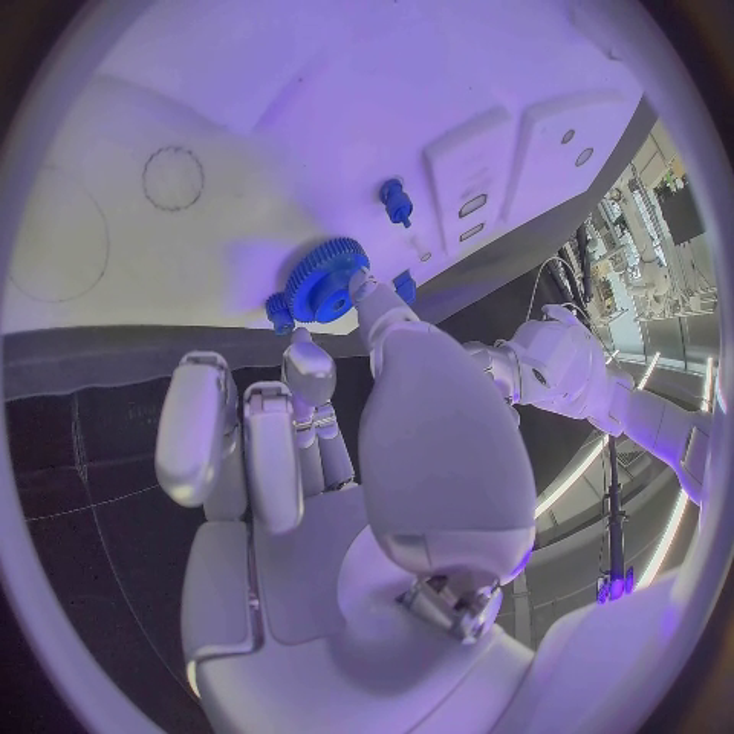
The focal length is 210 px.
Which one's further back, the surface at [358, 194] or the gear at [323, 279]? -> the gear at [323, 279]
